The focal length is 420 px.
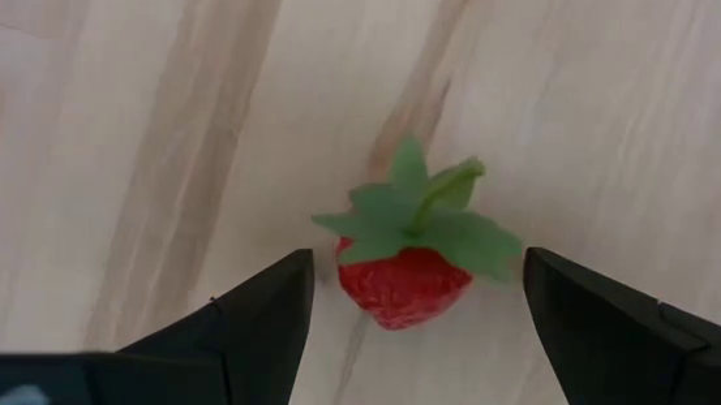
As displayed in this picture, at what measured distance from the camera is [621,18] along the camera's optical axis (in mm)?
103

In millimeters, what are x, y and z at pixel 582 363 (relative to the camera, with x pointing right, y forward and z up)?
(42, 79, -31)

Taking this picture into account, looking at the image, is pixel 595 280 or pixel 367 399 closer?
pixel 595 280

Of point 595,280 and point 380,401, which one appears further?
point 380,401

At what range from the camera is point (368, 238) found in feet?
0.285

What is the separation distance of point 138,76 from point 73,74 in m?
0.017

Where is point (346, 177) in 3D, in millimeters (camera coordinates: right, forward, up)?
(-4, 112, 7)

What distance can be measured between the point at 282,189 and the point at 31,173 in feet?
0.221

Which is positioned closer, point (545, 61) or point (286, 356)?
point (286, 356)

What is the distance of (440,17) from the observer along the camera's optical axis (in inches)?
4.14

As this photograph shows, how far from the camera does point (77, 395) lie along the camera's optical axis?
37 millimetres

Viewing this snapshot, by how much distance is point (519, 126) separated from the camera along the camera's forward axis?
10.8cm

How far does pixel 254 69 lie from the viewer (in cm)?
10.9

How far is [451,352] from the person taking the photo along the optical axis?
11.7 cm

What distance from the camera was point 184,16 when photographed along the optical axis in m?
0.108

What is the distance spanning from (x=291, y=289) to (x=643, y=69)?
10.3cm

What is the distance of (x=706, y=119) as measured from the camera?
106 mm

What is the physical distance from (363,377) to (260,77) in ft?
0.282

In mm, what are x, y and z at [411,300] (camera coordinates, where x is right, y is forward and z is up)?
(11, 88, -20)

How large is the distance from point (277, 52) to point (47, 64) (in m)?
0.060

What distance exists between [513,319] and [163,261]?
0.097 metres
